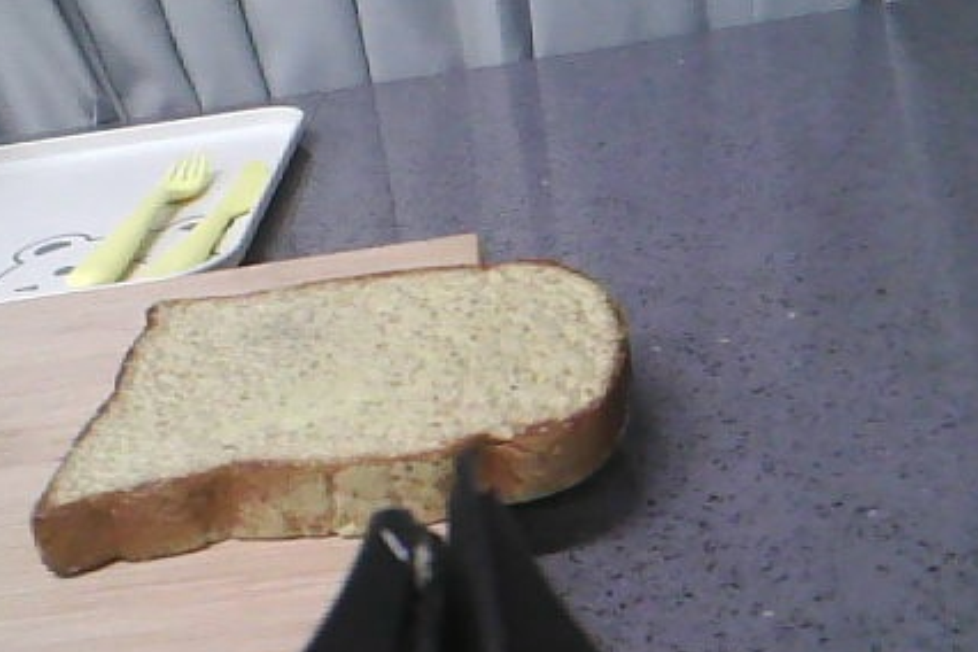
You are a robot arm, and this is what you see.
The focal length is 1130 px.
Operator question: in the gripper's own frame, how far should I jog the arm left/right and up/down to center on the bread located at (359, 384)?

Left: 0.020 metres, then down: 0.055 metres.

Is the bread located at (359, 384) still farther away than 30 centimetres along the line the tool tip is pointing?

No.

